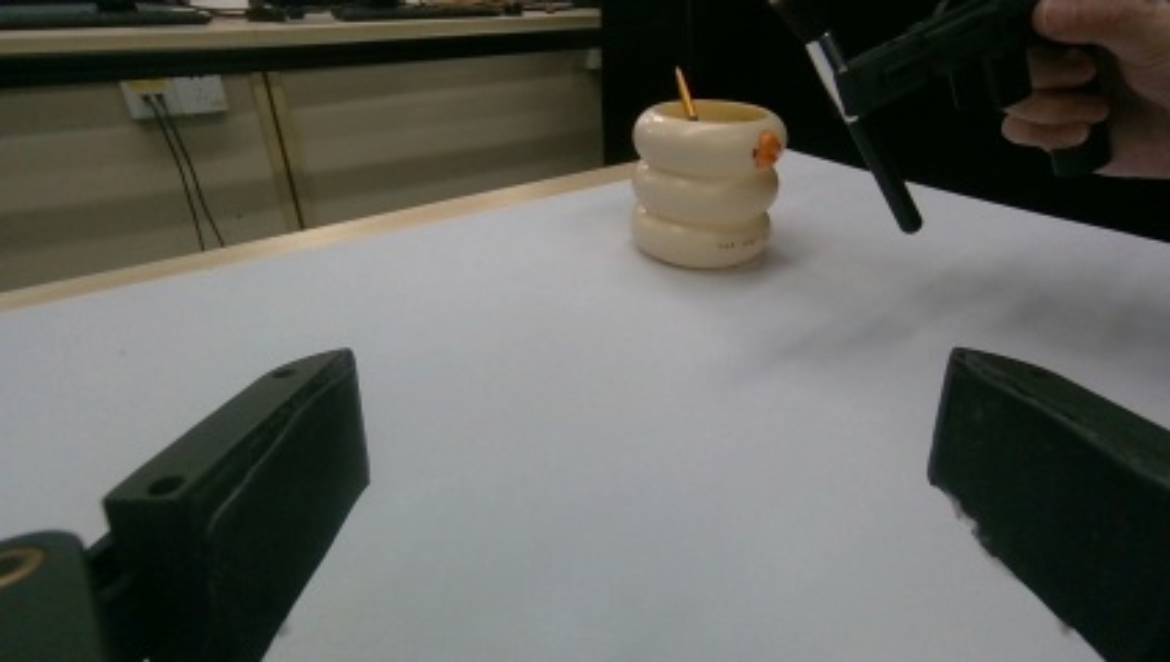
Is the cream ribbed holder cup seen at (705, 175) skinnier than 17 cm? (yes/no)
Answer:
yes
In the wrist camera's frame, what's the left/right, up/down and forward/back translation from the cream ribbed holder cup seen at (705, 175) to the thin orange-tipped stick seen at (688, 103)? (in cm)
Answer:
left 0.2 cm, up 6.6 cm and forward 5.2 cm
